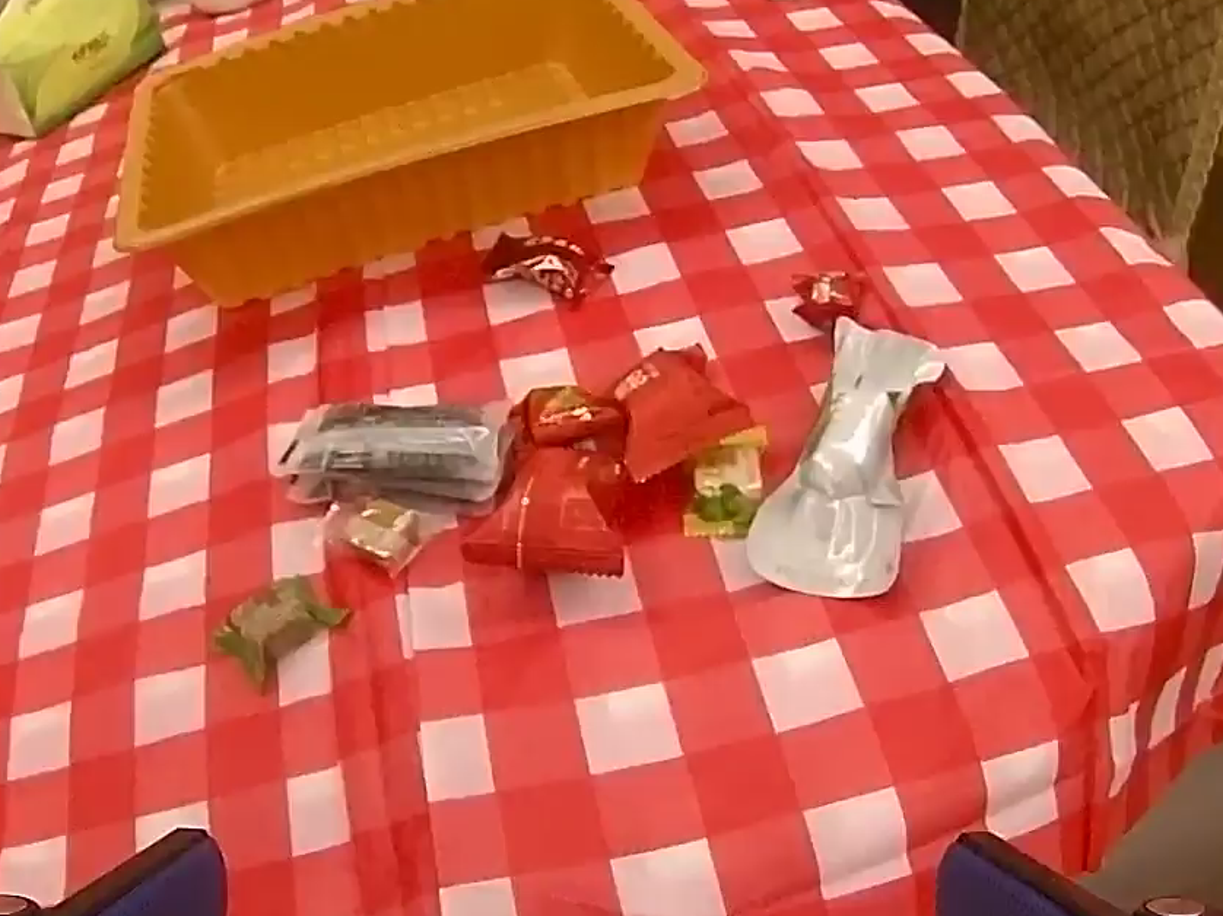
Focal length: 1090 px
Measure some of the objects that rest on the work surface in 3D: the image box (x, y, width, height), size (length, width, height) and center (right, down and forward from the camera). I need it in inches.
1. silver foil pouch: [747, 318, 197, 280]; [4.2, 1.8, 0.9]; [3.3, 0.0, 14.6] in

